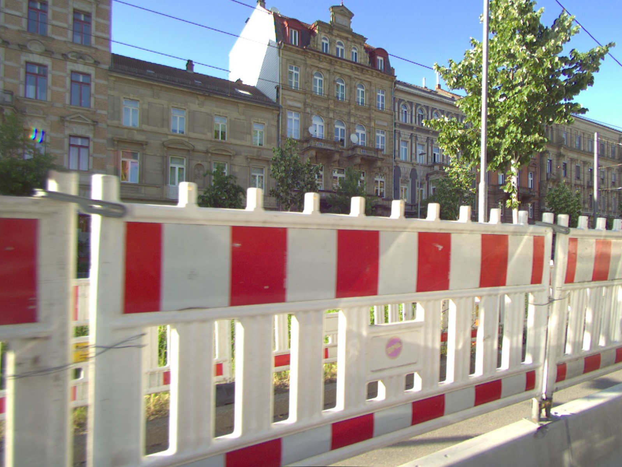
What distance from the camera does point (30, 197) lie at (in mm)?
19844

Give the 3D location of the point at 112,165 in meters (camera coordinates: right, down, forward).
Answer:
(-12.99, -4.24, 25.70)

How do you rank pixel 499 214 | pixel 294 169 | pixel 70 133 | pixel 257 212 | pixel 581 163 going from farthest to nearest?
1. pixel 581 163
2. pixel 499 214
3. pixel 257 212
4. pixel 70 133
5. pixel 294 169

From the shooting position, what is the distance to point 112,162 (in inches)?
1012

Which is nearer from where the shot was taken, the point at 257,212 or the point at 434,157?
the point at 257,212

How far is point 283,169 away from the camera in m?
15.8

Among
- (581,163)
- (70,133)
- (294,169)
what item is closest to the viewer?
(294,169)

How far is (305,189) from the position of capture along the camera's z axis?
51.1ft

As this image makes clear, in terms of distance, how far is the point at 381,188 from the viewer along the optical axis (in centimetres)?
3695

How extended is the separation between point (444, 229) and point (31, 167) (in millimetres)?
34963

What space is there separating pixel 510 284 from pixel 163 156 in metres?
28.1

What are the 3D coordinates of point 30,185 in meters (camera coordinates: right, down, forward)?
(-13.86, -2.29, 19.60)

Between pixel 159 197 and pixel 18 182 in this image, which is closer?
pixel 18 182

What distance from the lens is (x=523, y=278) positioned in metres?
2.01

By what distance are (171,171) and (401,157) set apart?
21.7 m

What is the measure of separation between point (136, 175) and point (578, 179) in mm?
56605

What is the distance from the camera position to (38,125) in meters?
23.9

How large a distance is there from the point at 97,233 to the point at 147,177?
27.8 m

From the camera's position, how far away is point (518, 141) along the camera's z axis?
22.0 ft

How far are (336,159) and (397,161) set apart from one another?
6893mm

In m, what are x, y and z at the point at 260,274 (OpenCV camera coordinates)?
(-1.71, 1.36, 13.09)

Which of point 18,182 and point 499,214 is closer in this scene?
point 18,182

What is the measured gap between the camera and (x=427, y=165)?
128 feet
